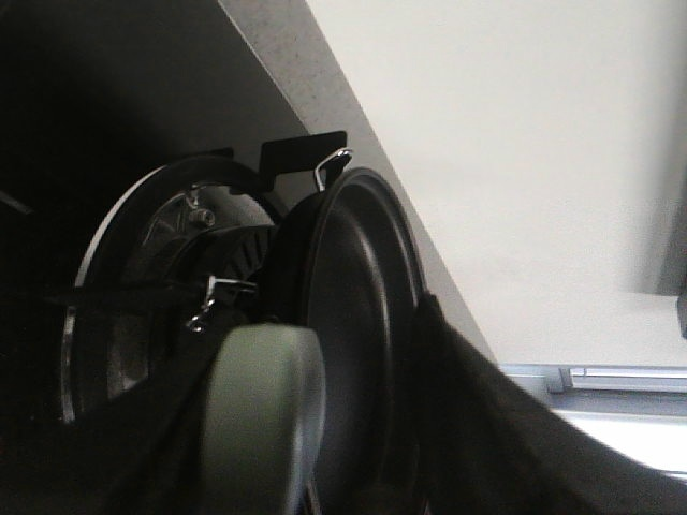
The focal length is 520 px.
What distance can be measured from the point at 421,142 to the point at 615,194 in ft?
0.73

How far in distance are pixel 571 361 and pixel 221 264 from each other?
1.10 m

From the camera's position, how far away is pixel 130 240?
200mm

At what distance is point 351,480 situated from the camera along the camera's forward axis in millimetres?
254

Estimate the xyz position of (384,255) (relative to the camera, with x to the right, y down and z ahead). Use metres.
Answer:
(0.022, 0.012, 0.292)

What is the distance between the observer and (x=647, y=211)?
1.942 ft

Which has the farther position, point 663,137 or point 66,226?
point 663,137

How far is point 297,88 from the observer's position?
0.38 metres

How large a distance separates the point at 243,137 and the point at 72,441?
0.824 feet

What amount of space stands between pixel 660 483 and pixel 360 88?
1.470ft

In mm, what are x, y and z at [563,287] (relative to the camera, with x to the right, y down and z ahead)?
(333, 81, 807)

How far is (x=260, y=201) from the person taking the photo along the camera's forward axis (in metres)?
0.29

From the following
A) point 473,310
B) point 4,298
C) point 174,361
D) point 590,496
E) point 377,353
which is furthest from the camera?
point 473,310

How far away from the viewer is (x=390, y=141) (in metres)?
0.55

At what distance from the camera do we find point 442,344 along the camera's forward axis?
0.338 feet

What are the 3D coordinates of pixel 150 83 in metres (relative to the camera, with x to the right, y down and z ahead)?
(-0.088, -0.069, 0.242)

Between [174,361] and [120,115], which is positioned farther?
[120,115]

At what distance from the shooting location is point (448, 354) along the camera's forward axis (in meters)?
0.10

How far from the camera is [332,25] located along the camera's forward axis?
423 mm

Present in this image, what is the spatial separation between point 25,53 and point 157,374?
5.99 inches

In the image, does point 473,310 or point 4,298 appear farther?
point 473,310

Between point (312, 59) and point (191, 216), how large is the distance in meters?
0.22

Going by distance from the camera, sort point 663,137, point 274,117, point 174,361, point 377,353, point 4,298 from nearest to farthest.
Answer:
point 174,361, point 4,298, point 377,353, point 274,117, point 663,137
